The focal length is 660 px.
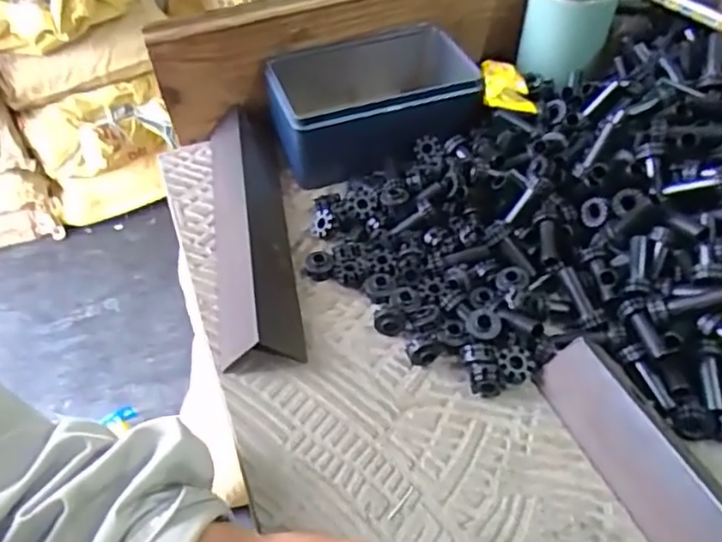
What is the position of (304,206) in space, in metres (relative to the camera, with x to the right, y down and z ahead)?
(-0.042, -0.047, 0.484)

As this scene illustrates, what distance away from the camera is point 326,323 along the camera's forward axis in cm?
40.4

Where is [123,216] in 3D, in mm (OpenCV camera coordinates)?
(-661, -150, 1802)

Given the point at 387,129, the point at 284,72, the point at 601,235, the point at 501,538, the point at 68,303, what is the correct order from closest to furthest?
the point at 501,538, the point at 601,235, the point at 387,129, the point at 284,72, the point at 68,303

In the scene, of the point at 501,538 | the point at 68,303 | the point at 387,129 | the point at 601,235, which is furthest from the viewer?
the point at 68,303

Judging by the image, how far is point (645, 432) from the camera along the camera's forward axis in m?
0.328

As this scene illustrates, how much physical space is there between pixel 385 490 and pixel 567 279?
0.160 meters

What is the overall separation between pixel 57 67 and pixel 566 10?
1383mm

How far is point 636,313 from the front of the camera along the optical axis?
0.372 metres

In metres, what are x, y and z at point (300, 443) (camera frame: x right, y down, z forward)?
(-0.032, 0.091, 0.348)

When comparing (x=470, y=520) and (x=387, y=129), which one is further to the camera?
(x=387, y=129)

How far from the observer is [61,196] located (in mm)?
1714

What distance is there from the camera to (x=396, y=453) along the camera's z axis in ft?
1.130

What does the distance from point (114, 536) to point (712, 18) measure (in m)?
0.485

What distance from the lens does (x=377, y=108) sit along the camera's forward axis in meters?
0.471

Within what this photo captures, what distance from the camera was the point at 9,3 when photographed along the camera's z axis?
1397 millimetres

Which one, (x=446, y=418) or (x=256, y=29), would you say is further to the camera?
(x=256, y=29)

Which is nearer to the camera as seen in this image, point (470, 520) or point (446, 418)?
point (470, 520)

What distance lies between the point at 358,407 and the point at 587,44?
0.353 m

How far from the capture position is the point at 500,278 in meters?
0.407

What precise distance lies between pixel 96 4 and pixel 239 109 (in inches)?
46.65

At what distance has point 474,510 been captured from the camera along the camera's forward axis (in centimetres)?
32.3

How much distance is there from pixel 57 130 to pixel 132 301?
0.475 metres
